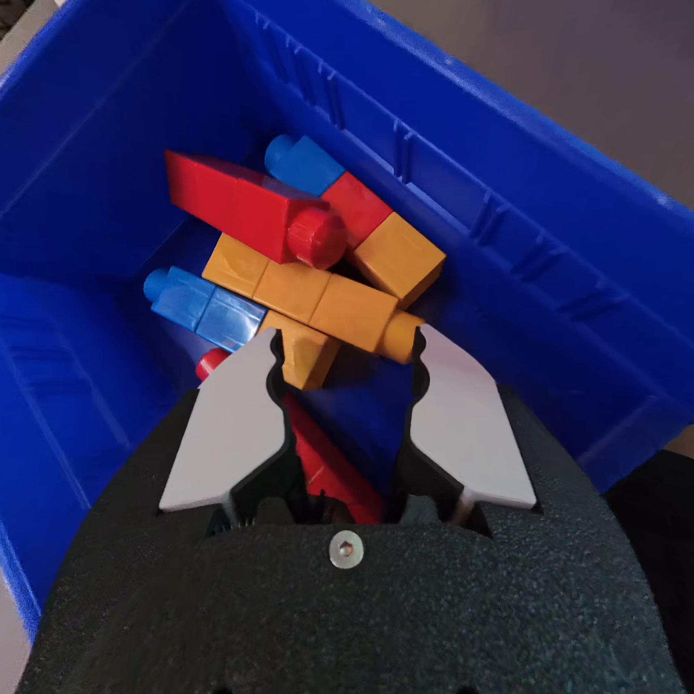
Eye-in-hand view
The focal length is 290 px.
| distance from camera to the all-orange tower located at (x=311, y=296) (millimetres) | 157 |
| nearer the camera, the blue bin located at (x=112, y=188) or the surface at (x=413, y=416) | surface at (x=413, y=416) |
| the surface at (x=158, y=114) or the surface at (x=337, y=108) nearer camera | surface at (x=337, y=108) |
| camera range to the surface at (x=453, y=297) (millimetres) | 173 |
| line length the blue bin located at (x=112, y=188) to the all-orange tower located at (x=311, y=296) (millimetres) | 144 |
| est. distance the surface at (x=257, y=10) to the surface at (x=158, y=114) (millimetres) | 78 |
| 3D distance between the surface at (x=50, y=153) and the surface at (x=453, y=297) (millimetres) | 230 |
| viewer distance to the surface at (x=377, y=126) (millimetres) | 124 |
